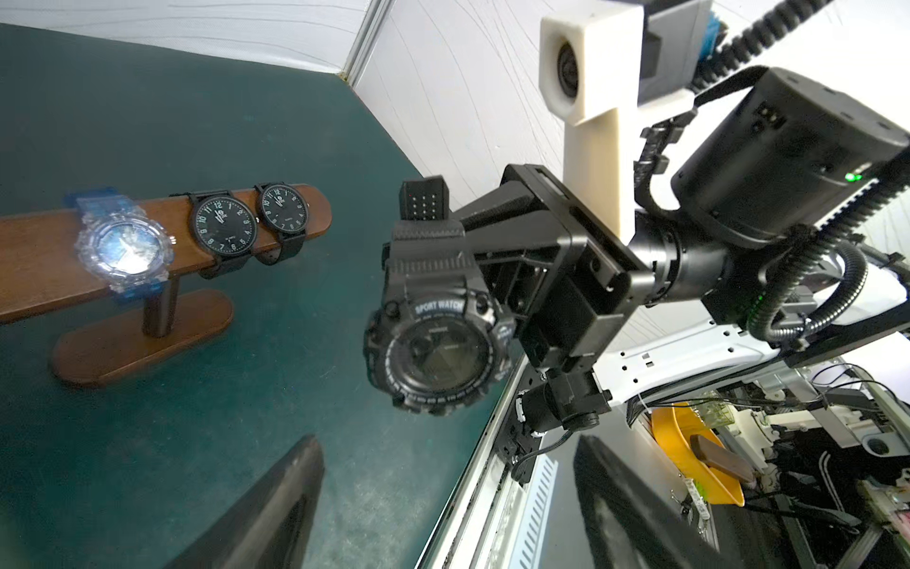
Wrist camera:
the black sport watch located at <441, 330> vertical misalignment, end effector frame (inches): up 1.0
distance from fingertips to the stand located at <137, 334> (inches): 12.4
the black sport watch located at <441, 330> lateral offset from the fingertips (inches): left 0.1
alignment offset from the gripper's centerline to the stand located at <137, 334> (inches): left 10.4 and down 3.0
